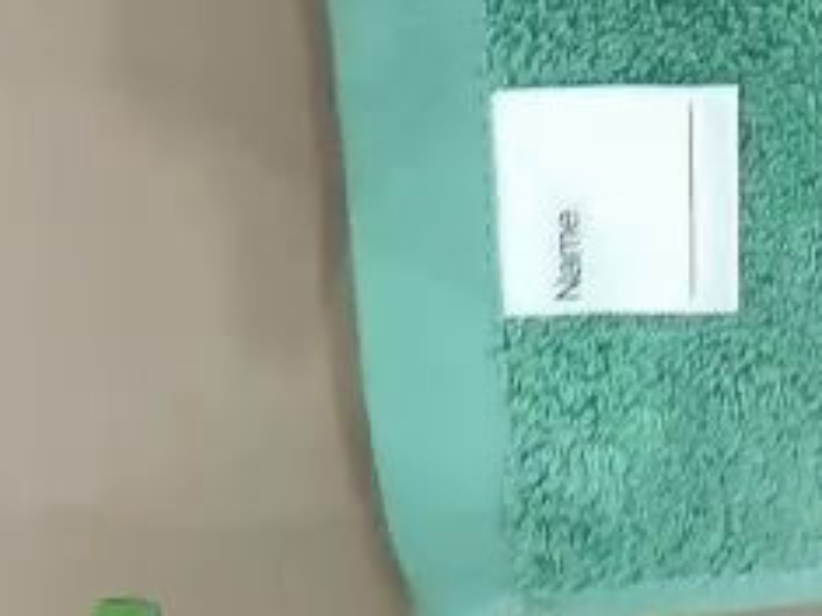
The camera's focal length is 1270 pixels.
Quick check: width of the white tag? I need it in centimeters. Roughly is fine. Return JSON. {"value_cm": 3}
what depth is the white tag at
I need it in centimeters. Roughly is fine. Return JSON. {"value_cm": 16}
